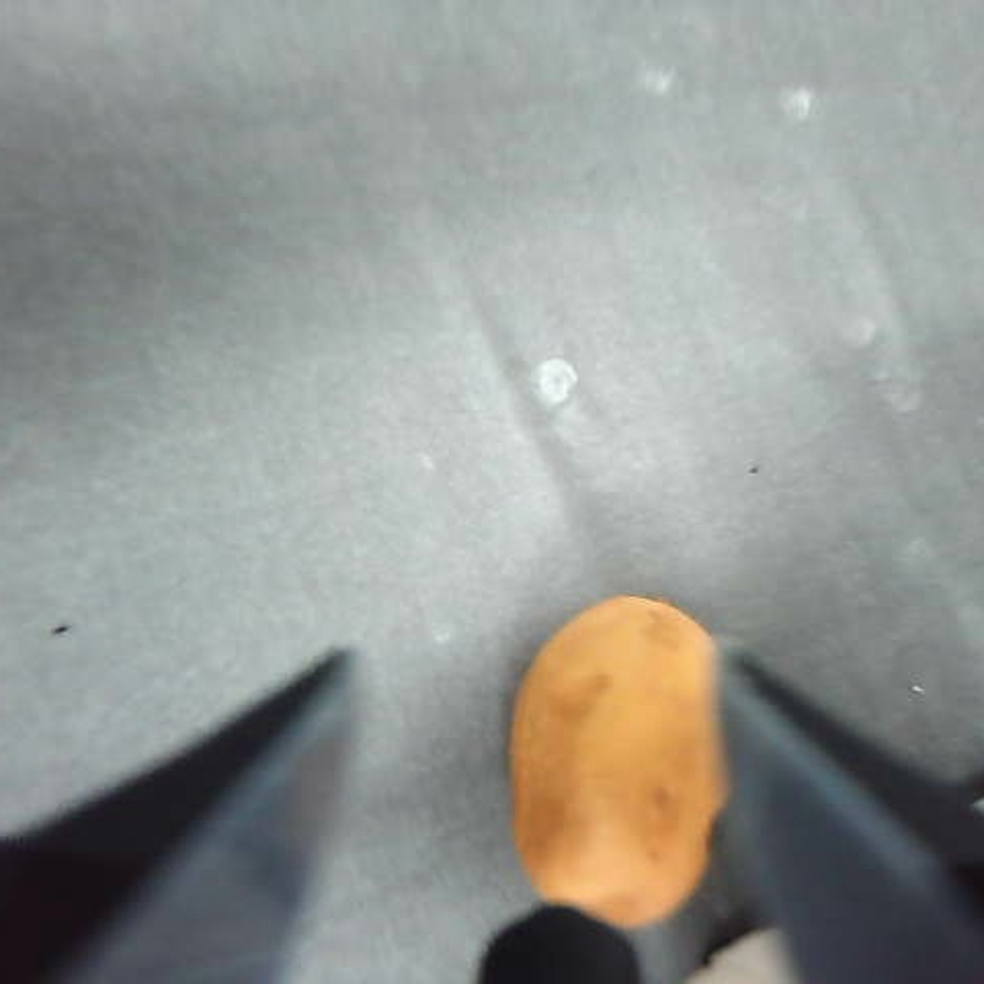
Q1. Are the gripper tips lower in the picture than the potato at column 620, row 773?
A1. no

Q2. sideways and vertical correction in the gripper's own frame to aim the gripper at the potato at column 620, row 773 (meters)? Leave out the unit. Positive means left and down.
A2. (-0.020, 0.092)

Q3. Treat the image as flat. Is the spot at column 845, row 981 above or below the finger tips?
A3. below

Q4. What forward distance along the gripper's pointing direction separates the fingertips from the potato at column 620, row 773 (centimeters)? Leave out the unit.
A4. 9.2

